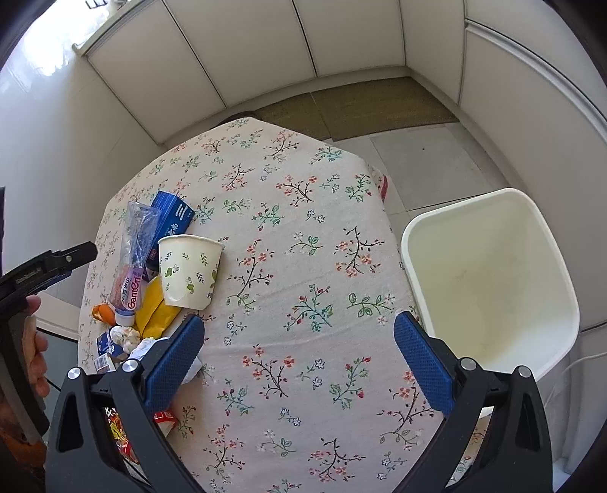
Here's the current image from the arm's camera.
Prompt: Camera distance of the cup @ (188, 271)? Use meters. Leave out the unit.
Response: 0.23

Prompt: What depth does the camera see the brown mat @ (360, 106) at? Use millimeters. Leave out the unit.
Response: 733

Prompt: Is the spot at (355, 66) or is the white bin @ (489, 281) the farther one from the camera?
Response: spot at (355, 66)

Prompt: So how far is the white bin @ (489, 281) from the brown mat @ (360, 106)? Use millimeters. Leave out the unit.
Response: 735

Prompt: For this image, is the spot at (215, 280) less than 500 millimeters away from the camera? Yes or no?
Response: Yes.

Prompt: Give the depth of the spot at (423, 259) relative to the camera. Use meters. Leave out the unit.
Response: 0.26

